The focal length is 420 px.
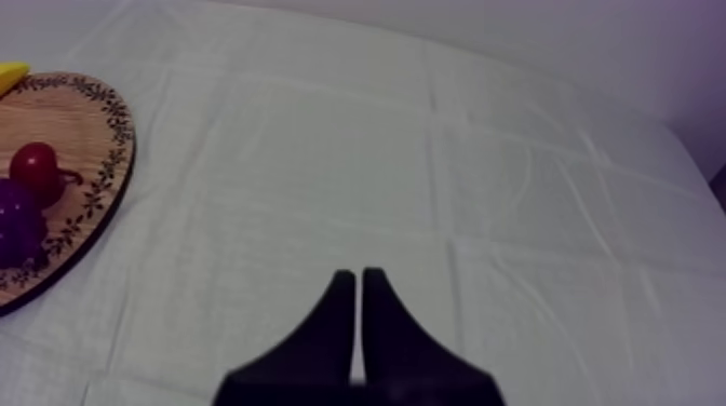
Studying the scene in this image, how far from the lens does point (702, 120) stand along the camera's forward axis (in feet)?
2.191

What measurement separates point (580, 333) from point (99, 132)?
47.8 centimetres

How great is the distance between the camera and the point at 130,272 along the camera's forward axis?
0.877 feet

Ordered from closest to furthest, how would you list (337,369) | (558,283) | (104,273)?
(337,369) → (104,273) → (558,283)

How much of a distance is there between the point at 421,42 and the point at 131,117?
1.391ft

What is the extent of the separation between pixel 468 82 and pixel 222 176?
14.11 inches

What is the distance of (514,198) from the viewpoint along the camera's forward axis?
412 mm

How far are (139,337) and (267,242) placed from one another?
0.122m

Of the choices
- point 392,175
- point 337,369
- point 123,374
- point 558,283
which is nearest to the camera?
point 337,369

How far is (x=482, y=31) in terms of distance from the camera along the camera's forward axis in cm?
59.7

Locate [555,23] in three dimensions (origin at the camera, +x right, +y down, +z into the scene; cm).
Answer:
(28.4, -28.6, 57.4)

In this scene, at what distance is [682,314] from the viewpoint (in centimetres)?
35.5

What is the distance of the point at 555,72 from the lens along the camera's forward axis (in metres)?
0.631

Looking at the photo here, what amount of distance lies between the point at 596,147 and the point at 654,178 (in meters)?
0.111

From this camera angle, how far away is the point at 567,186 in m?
0.450

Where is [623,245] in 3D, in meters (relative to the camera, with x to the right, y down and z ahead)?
(0.276, 0.046, 0.407)

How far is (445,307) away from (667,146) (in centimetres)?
58.5

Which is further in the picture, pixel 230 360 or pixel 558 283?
pixel 558 283

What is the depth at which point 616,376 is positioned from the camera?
0.957ft

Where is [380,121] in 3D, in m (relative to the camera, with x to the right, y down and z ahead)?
(0.006, -0.090, 0.449)

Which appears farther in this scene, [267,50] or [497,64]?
[497,64]

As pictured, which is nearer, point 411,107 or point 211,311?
point 211,311

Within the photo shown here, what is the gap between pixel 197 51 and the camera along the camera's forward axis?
470mm
